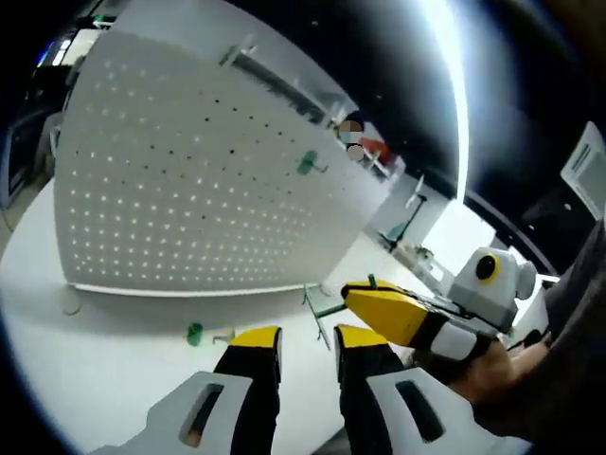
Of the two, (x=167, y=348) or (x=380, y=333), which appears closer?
(x=380, y=333)

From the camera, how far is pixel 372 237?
2.166 metres

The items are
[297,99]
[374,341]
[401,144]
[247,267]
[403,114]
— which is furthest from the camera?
[401,144]

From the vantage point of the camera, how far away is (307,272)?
55.7 centimetres

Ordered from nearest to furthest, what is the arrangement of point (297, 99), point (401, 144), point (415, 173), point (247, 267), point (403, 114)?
1. point (247, 267)
2. point (297, 99)
3. point (403, 114)
4. point (401, 144)
5. point (415, 173)

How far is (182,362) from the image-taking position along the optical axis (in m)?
0.214

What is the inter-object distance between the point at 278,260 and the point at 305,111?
3.028m

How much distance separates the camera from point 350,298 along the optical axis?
0.346 ft

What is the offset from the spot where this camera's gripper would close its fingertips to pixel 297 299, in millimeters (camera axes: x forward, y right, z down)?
(409, -20, 134)

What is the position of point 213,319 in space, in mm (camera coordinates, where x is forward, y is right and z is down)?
(325, -174, 166)

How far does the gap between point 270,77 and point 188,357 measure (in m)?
2.631

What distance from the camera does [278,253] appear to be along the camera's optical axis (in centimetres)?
42.9

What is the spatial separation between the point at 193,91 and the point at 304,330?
0.496 meters

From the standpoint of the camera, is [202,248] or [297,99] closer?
[202,248]

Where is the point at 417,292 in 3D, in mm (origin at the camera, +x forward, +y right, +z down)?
(1295, 831, 452)

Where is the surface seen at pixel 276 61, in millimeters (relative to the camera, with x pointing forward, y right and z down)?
(2035, -405, -2377)

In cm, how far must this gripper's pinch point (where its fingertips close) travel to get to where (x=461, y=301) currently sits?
14.9

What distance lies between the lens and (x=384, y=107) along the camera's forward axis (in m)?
2.847

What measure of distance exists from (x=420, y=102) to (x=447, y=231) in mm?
3325

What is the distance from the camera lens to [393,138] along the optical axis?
3.797 metres

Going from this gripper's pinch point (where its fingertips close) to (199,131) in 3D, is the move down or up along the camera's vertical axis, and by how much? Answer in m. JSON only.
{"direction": "up", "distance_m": 0.169}

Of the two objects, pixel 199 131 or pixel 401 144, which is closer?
pixel 199 131

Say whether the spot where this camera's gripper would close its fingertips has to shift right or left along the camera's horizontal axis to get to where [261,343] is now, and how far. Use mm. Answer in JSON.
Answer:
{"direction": "left", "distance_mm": 19}

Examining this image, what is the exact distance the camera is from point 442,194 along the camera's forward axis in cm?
440.6

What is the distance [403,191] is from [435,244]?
163.7 cm

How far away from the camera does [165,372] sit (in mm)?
181

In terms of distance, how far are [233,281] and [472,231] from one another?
5382 mm
